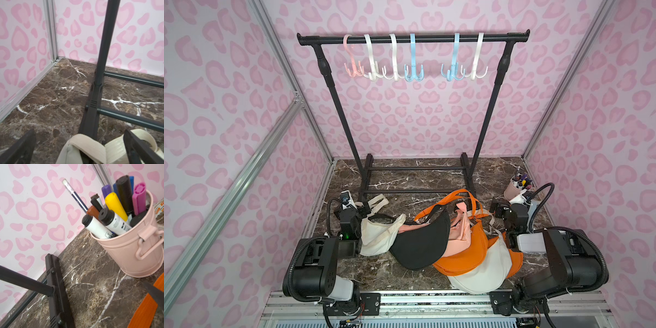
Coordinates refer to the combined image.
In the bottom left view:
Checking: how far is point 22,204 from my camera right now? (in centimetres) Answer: 38.4
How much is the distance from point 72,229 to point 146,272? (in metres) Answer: 0.351
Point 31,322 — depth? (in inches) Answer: 11.0
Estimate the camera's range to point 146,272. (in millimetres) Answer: 138
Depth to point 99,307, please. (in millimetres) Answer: 170
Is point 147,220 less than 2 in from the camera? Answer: no
